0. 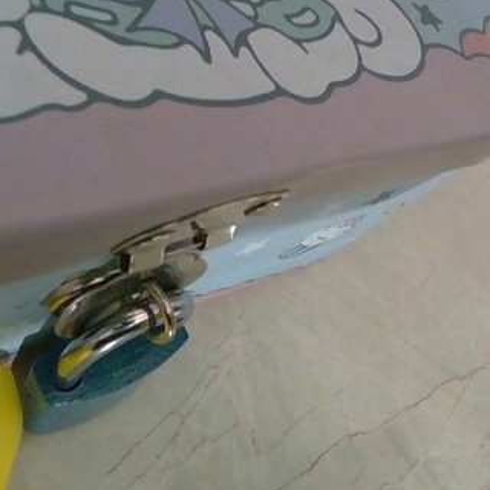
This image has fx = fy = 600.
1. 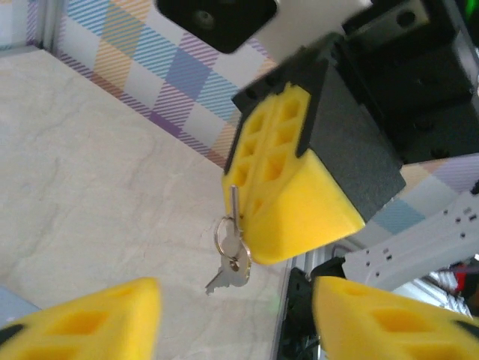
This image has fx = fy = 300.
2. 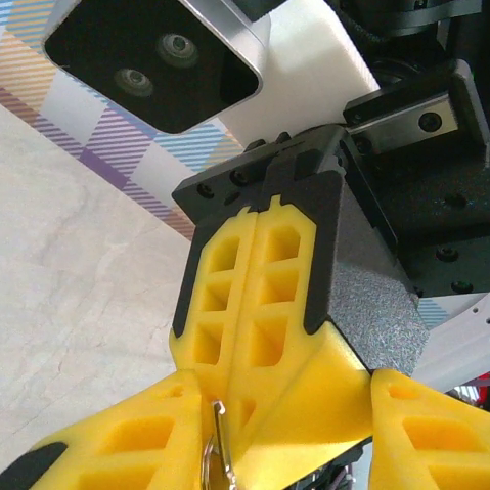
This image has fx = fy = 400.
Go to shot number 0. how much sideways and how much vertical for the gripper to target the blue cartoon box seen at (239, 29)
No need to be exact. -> Needs 0 inches to the left and 2 inches up to point at the blue cartoon box seen at (239, 29).
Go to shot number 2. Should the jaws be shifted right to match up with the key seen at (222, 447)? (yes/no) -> no
